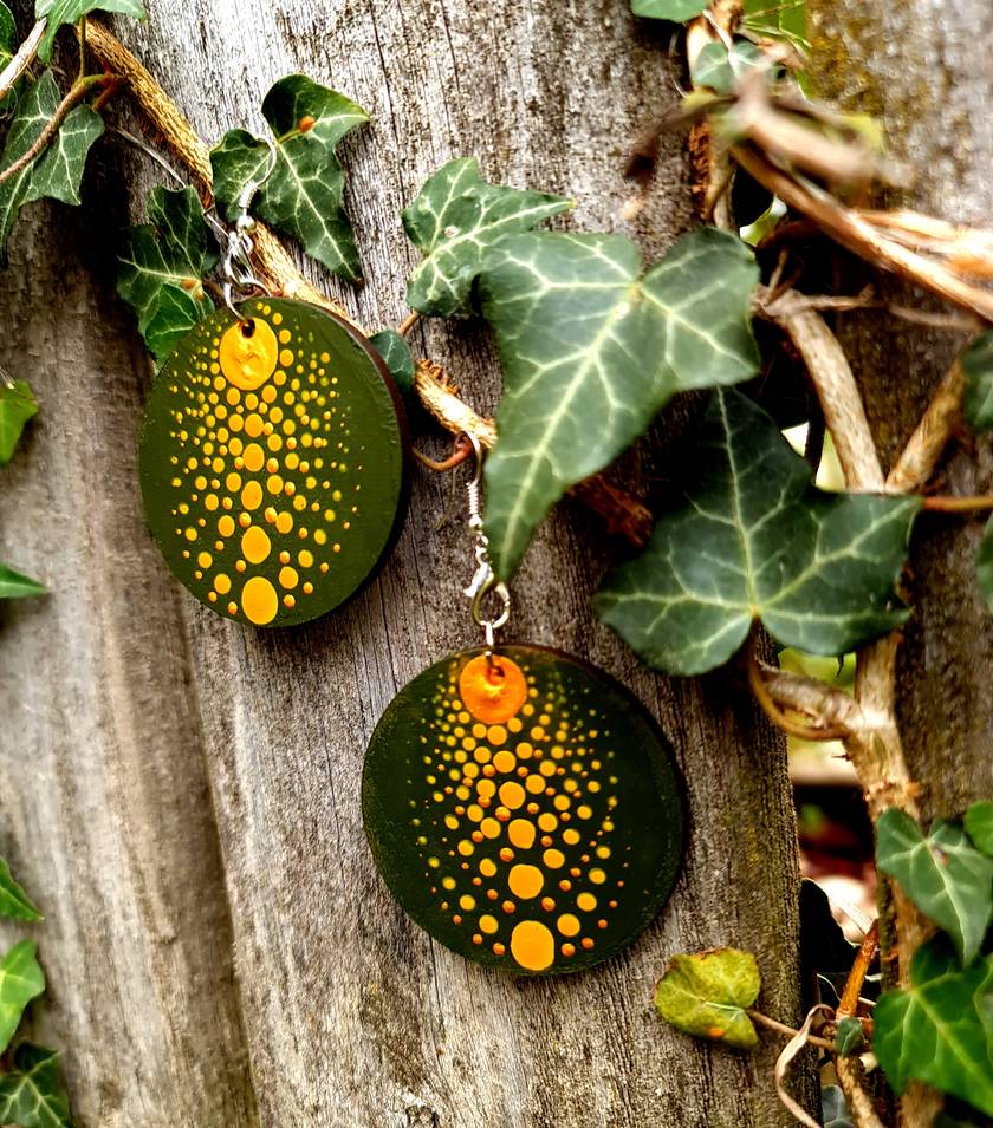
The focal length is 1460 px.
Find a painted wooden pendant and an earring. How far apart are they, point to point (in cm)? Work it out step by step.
Painted wooden pendant: at (274, 461), depth ≈ 18.4 cm
Earring: at (523, 800), depth ≈ 17.5 cm
Offset in the image plane ≈ 5.2 cm
Depth offset = 18.4 − 17.5 = 0.9 cm
Straight-line distance = √(offset in the image plane² + depth offset²) = √(5.2² + 0.9²) = 5.3 cm
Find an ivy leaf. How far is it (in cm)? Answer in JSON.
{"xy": [598, 356], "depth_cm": 15.3}
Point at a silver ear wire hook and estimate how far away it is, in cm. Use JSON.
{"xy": [482, 559], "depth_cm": 17.8}
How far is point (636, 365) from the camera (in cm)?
15.2
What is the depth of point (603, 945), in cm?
17.6
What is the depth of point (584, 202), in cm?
17.2
